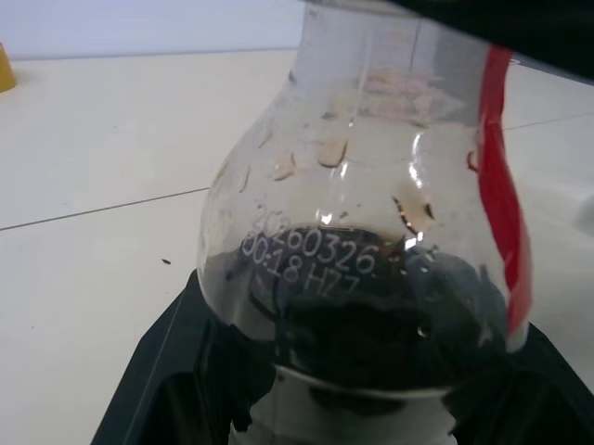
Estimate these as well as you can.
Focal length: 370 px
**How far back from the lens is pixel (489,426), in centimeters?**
about 6.8 cm

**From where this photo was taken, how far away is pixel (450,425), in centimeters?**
about 6.9 cm

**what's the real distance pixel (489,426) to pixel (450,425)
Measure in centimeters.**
about 0.7 cm

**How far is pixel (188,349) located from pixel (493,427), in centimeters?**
about 5.7 cm

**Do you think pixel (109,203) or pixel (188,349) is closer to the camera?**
pixel (188,349)

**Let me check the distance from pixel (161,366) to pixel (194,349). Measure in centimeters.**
about 0.6 cm

